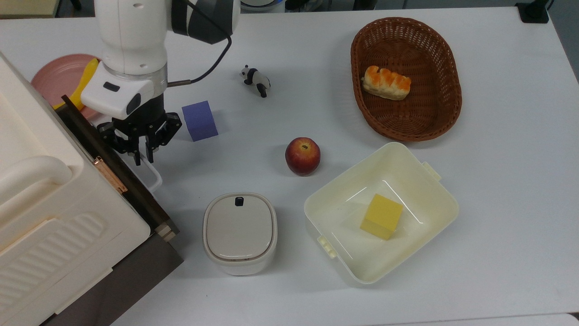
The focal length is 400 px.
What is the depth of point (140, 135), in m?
0.68
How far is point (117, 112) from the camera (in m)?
0.53
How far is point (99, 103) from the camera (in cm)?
53.1
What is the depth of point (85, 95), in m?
0.53
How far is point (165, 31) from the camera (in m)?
0.53
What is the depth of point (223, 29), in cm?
57.9
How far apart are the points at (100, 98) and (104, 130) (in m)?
0.12
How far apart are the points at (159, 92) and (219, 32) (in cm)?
12.3
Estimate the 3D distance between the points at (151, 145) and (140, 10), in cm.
27.8
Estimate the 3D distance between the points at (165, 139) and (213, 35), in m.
0.22
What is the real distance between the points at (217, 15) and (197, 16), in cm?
2.8
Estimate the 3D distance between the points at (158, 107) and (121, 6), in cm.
18.0
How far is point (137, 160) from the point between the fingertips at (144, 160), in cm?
2.2
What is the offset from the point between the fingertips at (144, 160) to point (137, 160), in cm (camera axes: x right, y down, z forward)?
-0.3, 0.2, -2.2
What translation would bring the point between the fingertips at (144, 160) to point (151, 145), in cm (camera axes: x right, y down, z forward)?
2.6, -2.5, -3.8
